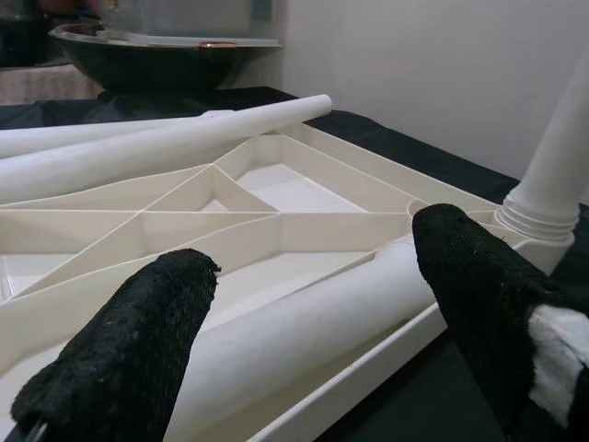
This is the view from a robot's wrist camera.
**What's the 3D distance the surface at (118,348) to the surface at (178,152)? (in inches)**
12

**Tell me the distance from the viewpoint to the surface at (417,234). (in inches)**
4

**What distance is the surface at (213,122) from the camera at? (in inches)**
15

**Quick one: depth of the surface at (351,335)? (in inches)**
7

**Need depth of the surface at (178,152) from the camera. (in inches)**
14

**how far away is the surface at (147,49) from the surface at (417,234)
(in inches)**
26

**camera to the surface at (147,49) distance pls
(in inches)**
25

